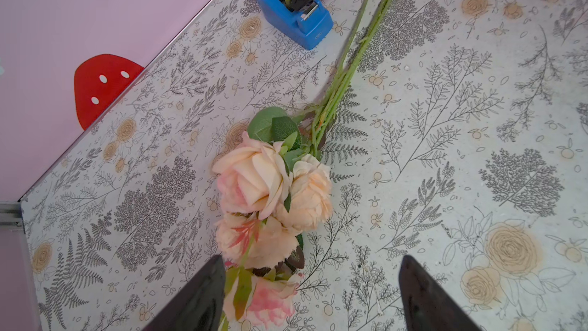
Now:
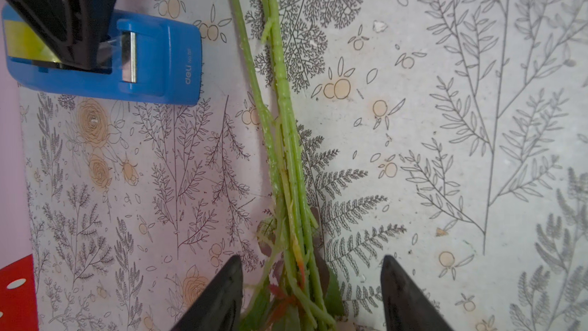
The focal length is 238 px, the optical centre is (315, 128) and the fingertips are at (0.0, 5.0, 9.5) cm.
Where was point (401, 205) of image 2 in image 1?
[372, 141]
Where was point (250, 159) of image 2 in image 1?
[317, 86]
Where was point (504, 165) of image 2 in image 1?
[424, 147]
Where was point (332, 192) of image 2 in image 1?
[344, 120]
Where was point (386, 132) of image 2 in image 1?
[385, 108]
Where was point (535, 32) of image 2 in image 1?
[461, 103]
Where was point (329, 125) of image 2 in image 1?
[363, 92]
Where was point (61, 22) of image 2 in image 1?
out of view
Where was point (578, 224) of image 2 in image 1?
[440, 187]
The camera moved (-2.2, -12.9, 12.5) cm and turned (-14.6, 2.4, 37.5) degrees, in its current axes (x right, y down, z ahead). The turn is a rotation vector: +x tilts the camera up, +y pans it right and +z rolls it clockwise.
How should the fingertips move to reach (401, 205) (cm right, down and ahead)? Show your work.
Match in image 1: (372, 141)
Lens distortion: small
Without the rotation = (372, 141) rotated by (14.6, -2.4, -37.5) degrees = (341, 48)
Shift in y = 48 - 205 = -157 px
Pixels from centre = 48 - 128 = -80 px
Depth = (focal length * move down - pixels from centre * move ahead) / shift = (238 * (-12.9) - (-80) * 12.5) / (-157) = (-3070.2 - (-1000)) / (-157) = -2070.2 / (-157) = 13.2 cm
Right of the camera: about 4.8 cm
Down from the camera: about 4.0 cm
From the fingertips = (right, down, depth) - fingertips = (4.8, 4.0, 13.2) - (0.0, 5.0, 9.5) = (4.8, -1.0, 3.7) cm
Between the fingers? no
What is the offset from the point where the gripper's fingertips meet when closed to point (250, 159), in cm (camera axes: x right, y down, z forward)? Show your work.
Match in image 1: (317, 86)
Lens distortion: small
Without the rotation = (317, 86) rotated by (14.6, -2.4, -37.5) degrees = (259, 35)
Shift in y = 35 - 159 = -124 px
Pixels from centre = 35 - 128 = -93 px
Depth = (focal length * move down - pixels from centre * move ahead) / shift = (238 * (-12.9) - (-93) * 12.5) / (-124) = (-3070.2 - (-1162.5)) / (-124) = -1907.7 / (-124) = 15.4 cm
Right of the camera = (x - centre x) * depth / focal length = (250 - 315) * 15.4 / 238 = -4.2 cm
Down from the camera = (y - centre y) * depth / focal length = (159 - 128) * 15.4 / 238 = 2.0 cm
From the fingertips = (right, down, depth) - fingertips = (-4.2, 2.0, 15.4) - (0.0, 5.0, 9.5) = (-4.2, -3.0, 5.9) cm
Between the fingers? no
